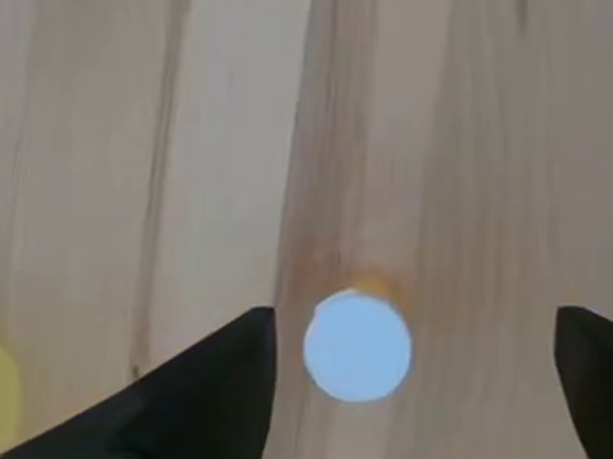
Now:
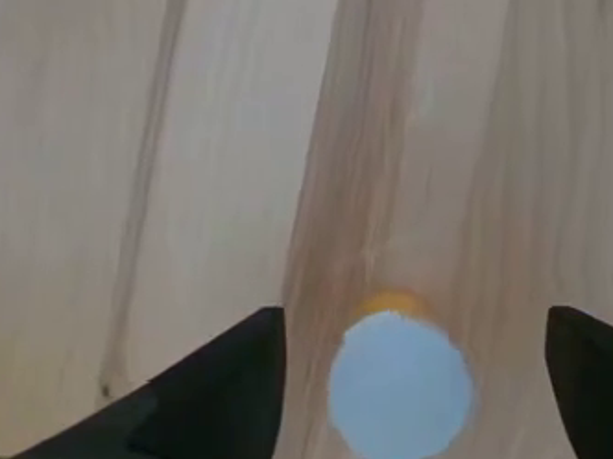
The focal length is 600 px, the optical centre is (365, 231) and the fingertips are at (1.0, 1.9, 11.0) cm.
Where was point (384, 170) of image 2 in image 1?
[352, 174]
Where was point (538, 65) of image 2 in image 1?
[472, 80]
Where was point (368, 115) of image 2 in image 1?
[336, 128]
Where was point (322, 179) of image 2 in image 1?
[301, 185]
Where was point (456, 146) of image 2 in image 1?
[412, 149]
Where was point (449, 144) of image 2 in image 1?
[406, 147]
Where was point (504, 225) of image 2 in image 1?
[453, 213]
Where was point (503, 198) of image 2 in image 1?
[450, 190]
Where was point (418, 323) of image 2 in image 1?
[373, 299]
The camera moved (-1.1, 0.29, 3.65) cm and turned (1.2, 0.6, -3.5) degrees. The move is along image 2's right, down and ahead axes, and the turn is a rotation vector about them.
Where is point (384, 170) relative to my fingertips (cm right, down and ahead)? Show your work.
Same point in image 1: (352, 174)
Lens distortion: small
Without the rotation = (352, 174) rotated by (-1.2, -0.6, 3.5) degrees = (349, 186)
Parallax in x = 349 - 384 = -35 px
Pixels from centre = 349 - 365 = -16 px
Depth = (focal length * move right - pixels from centre * move ahead) / parallax = (600 * (-1.1) - (-16) * 3.65) / (-35) = (-660 - (-58.4)) / (-35) = -601.6 / (-35) = 17.2 cm
Right of the camera = (x - centre x) * depth / focal length = (384 - 365) * 17.2 / 600 = 0.5 cm
Down from the camera = (y - centre y) * depth / focal length = (170 - 231) * 17.2 / 600 = -1.7 cm
Offset = (right, down, depth) - fingertips = (0.5, -1.7, 17.2) - (1.0, 1.9, 11.0) = (-0.5, -3.6, 6.2) cm
Would closing now pinch that exact spot? no
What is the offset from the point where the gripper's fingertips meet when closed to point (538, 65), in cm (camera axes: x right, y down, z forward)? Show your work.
Same point in image 1: (472, 80)
Lens distortion: small
Without the rotation = (472, 80) rotated by (-1.2, -0.6, 3.5) degrees = (474, 100)
Parallax in x = 474 - 538 = -64 px
Pixels from centre = 474 - 365 = 109 px
Depth = (focal length * move right - pixels from centre * move ahead) / parallax = (600 * (-1.1) - 109 * 3.65) / (-64) = (-660 - 397.85) / (-64) = -1057.85 / (-64) = 16.5 cm
Right of the camera = (x - centre x) * depth / focal length = (538 - 365) * 16.5 / 600 = 4.8 cm
Down from the camera = (y - centre y) * depth / focal length = (65 - 231) * 16.5 / 600 = -4.6 cm
Offset = (right, down, depth) - fingertips = (4.8, -4.6, 16.5) - (1.0, 1.9, 11.0) = (3.8, -6.5, 5.5) cm
Would closing now pinch that exact spot? no
